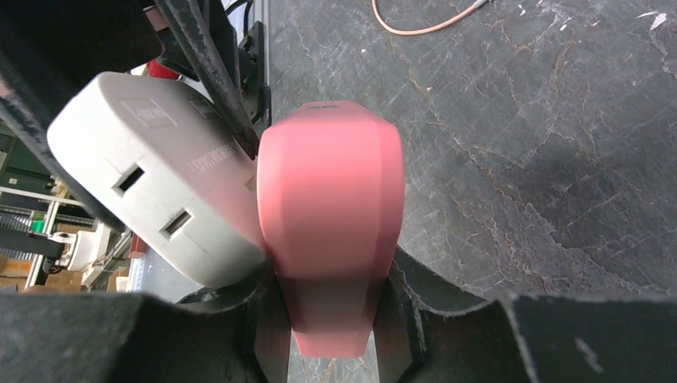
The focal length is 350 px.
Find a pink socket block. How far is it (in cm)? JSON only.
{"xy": [330, 179], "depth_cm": 6.9}
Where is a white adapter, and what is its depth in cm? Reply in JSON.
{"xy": [142, 144], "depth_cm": 6.8}
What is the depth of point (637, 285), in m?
0.146
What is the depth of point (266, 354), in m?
0.078
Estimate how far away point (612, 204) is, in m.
0.160
